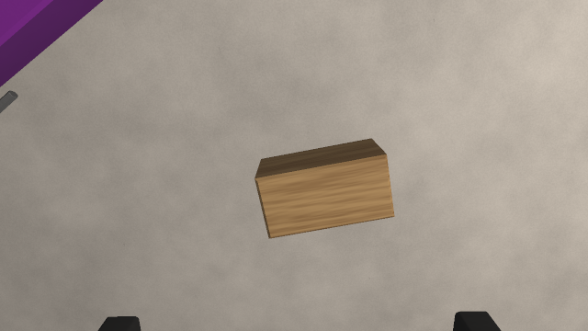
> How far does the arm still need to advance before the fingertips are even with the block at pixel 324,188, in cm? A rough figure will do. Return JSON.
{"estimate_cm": 7}
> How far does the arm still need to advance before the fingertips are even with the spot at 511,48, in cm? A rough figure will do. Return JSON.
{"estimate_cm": 10}
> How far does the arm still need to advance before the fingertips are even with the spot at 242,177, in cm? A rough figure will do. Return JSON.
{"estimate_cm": 10}
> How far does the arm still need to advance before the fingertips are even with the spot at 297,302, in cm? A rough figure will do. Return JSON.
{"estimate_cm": 10}
